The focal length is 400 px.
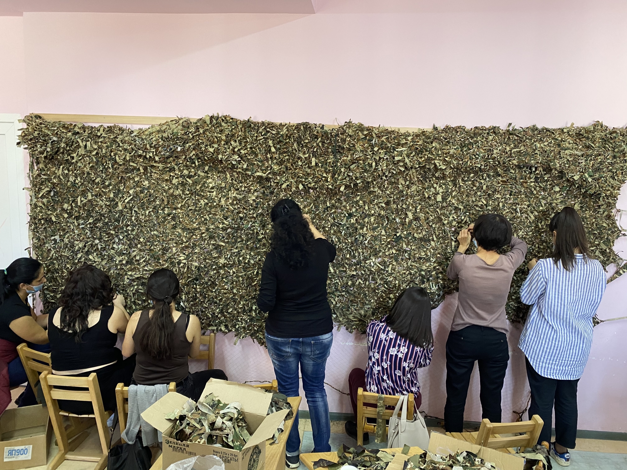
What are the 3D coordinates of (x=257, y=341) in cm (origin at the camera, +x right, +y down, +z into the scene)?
(-36, 69, 257)

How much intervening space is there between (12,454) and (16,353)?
1.86ft

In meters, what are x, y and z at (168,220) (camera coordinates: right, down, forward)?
(-0.89, -0.09, 2.44)

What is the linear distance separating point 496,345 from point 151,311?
1885 mm

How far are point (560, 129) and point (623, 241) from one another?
793mm

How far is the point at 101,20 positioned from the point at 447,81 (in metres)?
2.10

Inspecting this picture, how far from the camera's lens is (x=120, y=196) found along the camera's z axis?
2438mm

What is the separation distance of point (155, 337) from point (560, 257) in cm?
219

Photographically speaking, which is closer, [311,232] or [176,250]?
[311,232]

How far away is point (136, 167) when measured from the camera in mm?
2404

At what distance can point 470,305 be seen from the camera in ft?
7.30

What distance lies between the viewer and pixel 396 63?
92.0 inches

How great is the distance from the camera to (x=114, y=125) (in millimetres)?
2420

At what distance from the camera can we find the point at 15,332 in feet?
7.49

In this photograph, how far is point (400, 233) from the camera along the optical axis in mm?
2398

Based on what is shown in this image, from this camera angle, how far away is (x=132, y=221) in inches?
96.3

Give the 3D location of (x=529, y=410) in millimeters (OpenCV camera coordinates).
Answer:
(1314, 1068, 2424)

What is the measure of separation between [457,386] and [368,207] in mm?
1161

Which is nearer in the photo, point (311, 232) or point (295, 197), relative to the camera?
point (311, 232)

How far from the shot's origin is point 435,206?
2.38 metres
